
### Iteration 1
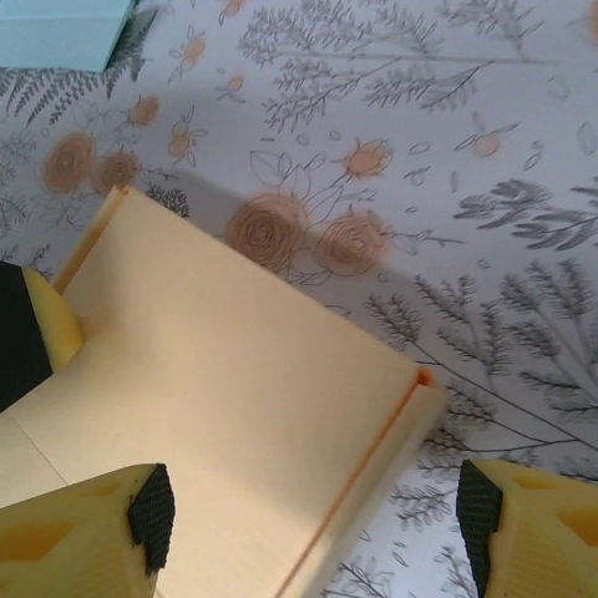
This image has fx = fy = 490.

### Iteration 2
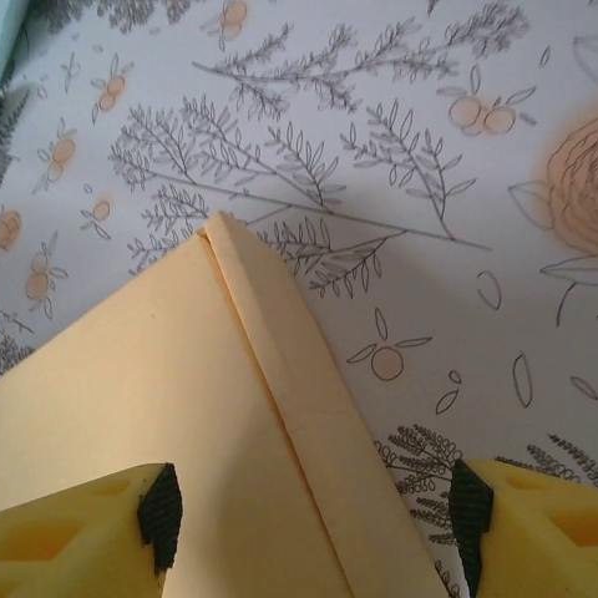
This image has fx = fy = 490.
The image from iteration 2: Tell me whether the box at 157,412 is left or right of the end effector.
Left

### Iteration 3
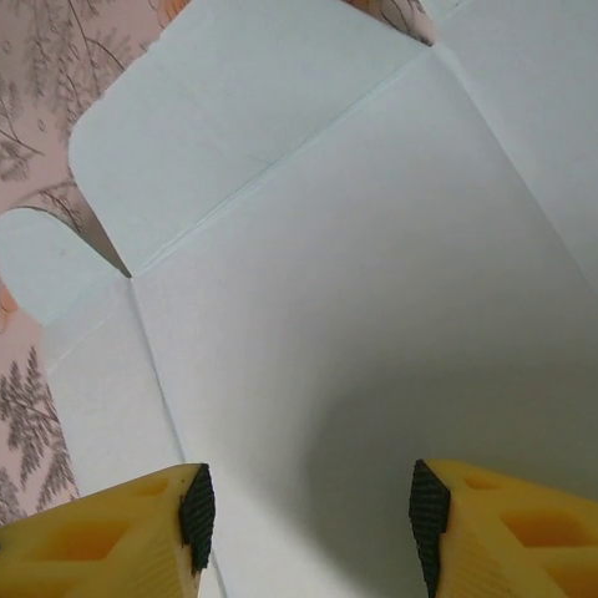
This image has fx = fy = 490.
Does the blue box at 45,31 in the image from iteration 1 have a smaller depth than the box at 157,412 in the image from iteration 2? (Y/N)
N

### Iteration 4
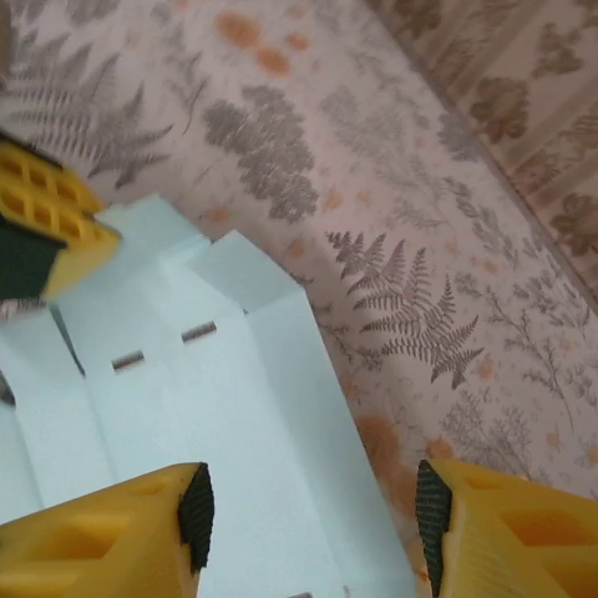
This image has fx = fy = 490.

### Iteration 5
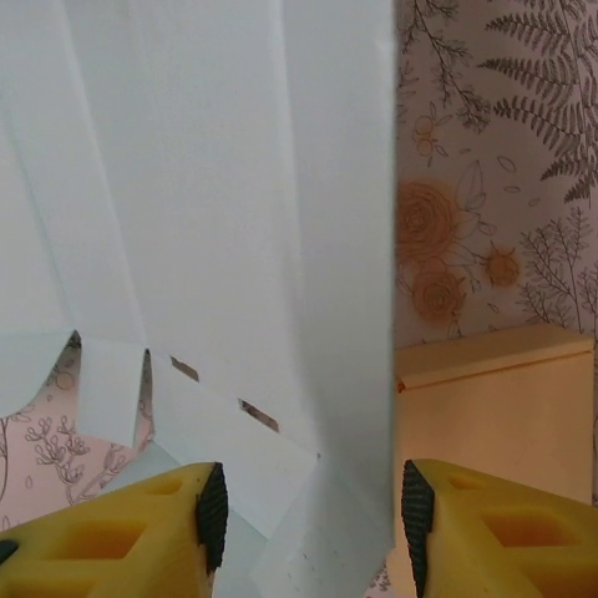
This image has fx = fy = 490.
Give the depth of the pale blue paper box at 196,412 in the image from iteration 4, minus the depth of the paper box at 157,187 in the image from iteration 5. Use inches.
4.4 inches
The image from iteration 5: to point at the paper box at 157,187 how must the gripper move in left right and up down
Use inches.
Left by 2.0 inches, up by 1.5 inches
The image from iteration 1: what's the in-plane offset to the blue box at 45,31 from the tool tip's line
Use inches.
Left by 7.1 inches, up by 3.9 inches
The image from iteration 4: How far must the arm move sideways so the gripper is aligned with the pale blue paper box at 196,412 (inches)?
Left by 2.5 inches
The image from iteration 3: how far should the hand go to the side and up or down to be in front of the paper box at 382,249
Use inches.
Right by 0.6 inches, up by 1.5 inches
